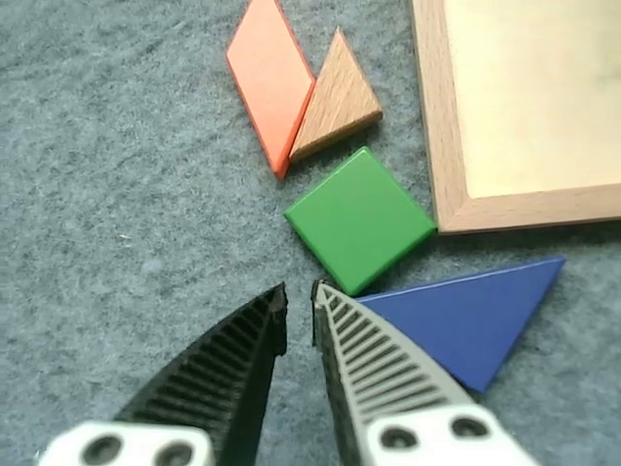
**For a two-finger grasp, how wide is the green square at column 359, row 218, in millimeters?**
about 35 millimeters

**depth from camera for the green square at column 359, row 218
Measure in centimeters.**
about 13.9 centimeters

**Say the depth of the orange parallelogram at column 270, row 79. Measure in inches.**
about 5.9 inches

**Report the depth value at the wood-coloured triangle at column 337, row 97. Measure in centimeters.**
about 14.6 centimeters

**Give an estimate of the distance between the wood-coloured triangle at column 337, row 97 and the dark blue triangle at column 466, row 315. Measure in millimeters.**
about 80 millimeters

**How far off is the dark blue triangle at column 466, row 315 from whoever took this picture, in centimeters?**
about 12.9 centimeters

